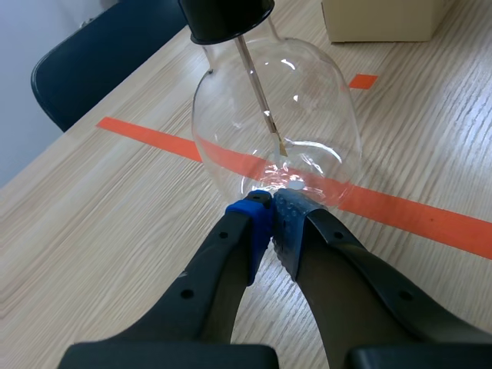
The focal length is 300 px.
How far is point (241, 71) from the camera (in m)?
0.135
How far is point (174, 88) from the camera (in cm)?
39.2
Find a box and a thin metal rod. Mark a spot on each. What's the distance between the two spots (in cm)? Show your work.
Box: at (350, 19), depth ≈ 28.0 cm
Thin metal rod: at (240, 41), depth ≈ 12.6 cm
Difference in the image plane ≈ 14.0 cm
Depth difference = 28.0 - 12.6 = 15.4 cm
Distance = sqrt(difference in the image plane^2 + depth difference^2) = sqrt(14.0^2 + 15.4^2) = 20.8 cm
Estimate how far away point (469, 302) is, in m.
0.133
